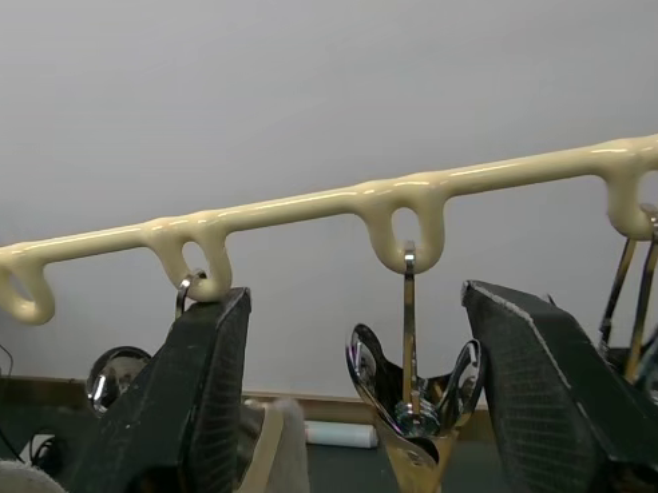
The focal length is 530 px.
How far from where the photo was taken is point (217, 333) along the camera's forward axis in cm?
7.9

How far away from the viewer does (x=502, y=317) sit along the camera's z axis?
0.09m

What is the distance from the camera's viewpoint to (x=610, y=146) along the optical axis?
9.5 centimetres

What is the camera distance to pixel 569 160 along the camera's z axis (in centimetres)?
9.5

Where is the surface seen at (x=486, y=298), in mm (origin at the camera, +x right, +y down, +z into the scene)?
(29, 9, 96)

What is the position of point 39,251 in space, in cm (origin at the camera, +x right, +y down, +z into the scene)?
(-6.6, 0.1, 11.6)

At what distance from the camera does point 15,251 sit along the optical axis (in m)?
0.12

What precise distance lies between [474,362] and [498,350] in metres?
0.02

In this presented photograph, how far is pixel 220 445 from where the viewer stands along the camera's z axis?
0.241 feet

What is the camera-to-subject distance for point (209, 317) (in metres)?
0.08

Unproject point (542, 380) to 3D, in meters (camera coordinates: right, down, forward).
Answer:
(0.029, 0.018, 0.072)

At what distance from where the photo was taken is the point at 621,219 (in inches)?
4.36

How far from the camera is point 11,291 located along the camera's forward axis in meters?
0.12
